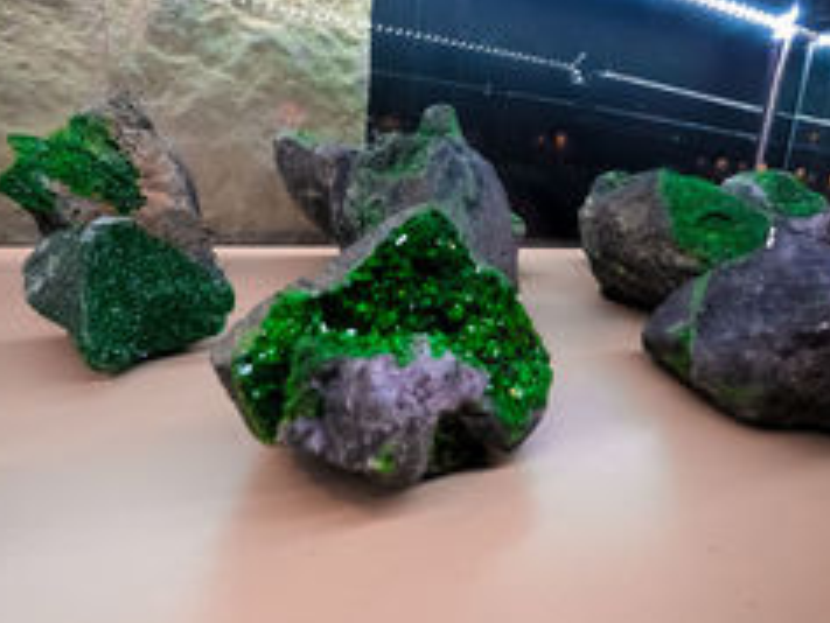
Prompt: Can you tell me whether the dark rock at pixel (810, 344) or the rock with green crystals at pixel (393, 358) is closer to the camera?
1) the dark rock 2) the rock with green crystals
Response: 2)

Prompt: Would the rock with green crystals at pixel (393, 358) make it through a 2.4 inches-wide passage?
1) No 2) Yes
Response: 1)

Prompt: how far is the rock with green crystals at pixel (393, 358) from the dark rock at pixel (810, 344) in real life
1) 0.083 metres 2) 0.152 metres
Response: 2)

